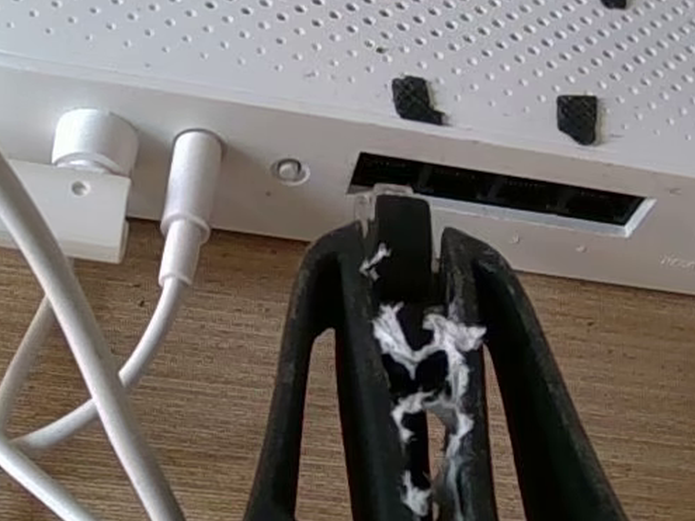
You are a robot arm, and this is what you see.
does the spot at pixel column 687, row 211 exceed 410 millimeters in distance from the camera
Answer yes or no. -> no
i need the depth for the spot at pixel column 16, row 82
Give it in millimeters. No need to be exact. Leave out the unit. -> 151
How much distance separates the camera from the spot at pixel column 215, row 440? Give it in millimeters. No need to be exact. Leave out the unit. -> 156
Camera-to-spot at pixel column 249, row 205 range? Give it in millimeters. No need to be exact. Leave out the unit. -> 175
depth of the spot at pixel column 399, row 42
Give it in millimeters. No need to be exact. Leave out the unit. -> 171
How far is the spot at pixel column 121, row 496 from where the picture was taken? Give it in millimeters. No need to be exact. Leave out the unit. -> 147
